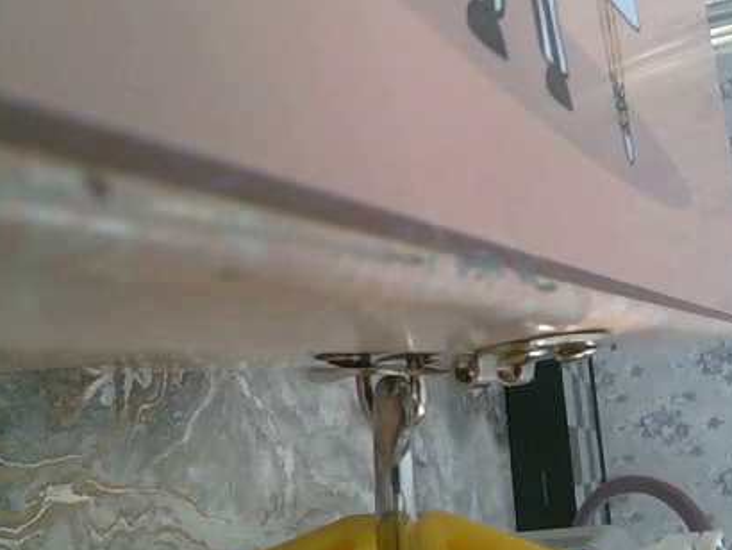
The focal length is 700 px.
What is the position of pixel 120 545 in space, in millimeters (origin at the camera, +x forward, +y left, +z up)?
(149, 52, -58)

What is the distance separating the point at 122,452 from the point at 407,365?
9.7 cm

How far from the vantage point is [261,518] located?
0.661 ft

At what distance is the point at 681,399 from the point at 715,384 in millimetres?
33

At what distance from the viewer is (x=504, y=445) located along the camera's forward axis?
449 mm

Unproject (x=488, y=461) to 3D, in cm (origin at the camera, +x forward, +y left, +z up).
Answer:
(41.9, -7.4, -11.2)

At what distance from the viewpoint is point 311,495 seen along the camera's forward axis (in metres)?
0.231

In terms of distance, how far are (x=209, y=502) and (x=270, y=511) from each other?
0.105ft

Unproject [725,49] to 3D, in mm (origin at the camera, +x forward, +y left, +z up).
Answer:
(733, -382, 239)

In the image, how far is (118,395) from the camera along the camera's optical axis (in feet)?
0.506

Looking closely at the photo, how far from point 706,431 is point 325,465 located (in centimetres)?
51.6

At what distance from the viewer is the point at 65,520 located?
0.447 feet

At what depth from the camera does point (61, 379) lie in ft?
0.461

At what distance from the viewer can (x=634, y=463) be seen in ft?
2.125

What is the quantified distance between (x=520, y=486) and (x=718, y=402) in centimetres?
29.9

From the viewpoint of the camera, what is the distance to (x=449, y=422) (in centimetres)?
37.3

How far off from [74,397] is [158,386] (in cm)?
2.6

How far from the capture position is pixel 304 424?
0.234 metres
